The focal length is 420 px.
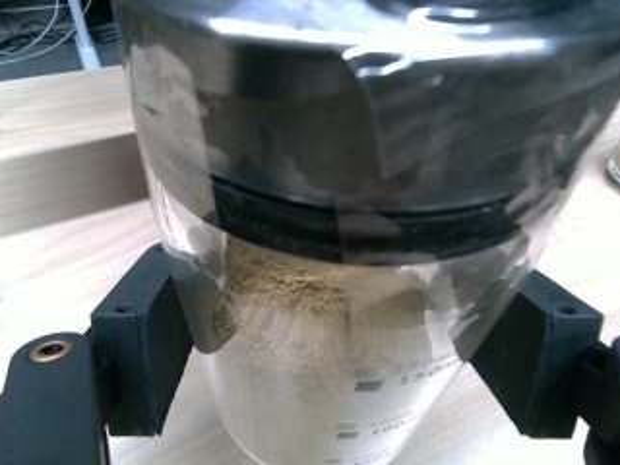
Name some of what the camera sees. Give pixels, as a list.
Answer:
- glass jar [330, 291]

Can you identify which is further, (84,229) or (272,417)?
(84,229)

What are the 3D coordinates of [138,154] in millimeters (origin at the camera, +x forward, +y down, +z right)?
(346, -66, -144)

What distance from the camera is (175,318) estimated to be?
8.3cm

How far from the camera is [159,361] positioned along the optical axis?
0.246 feet

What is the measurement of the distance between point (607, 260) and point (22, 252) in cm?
40.5

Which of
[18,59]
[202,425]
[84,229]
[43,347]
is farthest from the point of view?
[18,59]

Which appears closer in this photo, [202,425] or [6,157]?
[202,425]

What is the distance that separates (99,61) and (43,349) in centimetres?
191.3

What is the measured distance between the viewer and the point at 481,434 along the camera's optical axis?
0.215 metres

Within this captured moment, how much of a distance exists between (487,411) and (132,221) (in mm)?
249

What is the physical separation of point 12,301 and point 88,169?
12.8 cm

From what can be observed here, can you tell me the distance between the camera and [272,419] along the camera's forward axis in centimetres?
8.5

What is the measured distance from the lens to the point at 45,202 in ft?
0.962

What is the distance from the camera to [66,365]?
0.059 m

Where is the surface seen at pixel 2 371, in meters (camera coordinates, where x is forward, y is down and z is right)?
(0.206, 0.071, -0.158)

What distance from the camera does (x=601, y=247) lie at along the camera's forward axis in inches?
12.79

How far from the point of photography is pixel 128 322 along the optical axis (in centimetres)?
6.8
